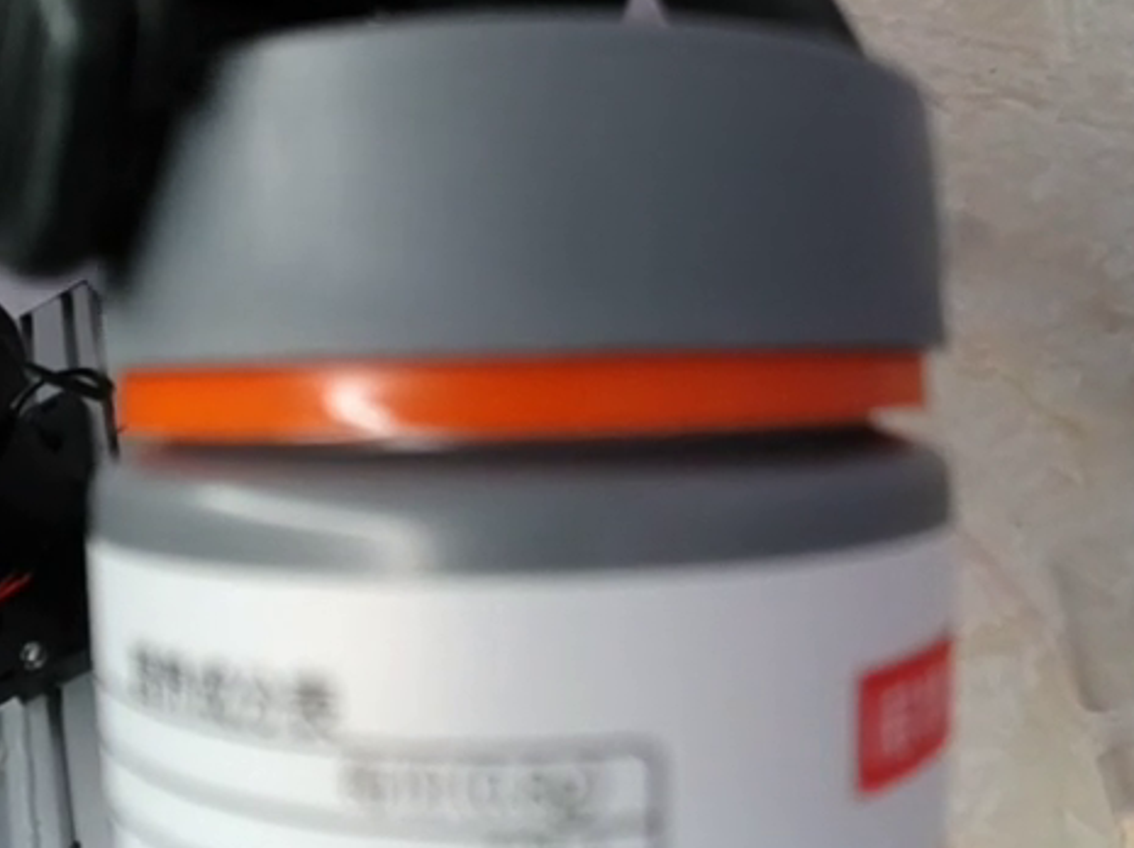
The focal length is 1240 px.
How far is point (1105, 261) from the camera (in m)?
0.49
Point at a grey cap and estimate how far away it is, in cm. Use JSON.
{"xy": [486, 183], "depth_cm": 5.2}
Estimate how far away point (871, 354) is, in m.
0.06
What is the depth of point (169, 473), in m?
0.06
